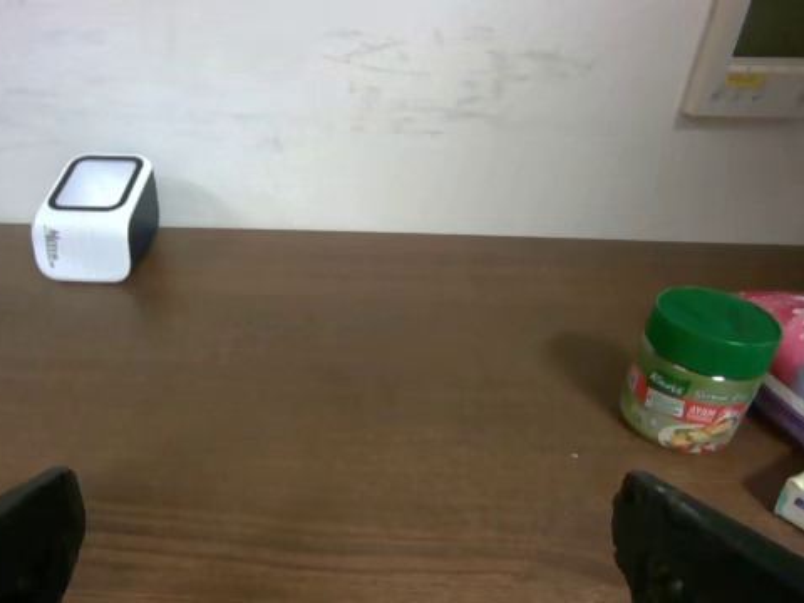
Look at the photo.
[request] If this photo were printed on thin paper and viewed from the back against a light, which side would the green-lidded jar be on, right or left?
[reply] left
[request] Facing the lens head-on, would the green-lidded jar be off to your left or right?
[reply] left
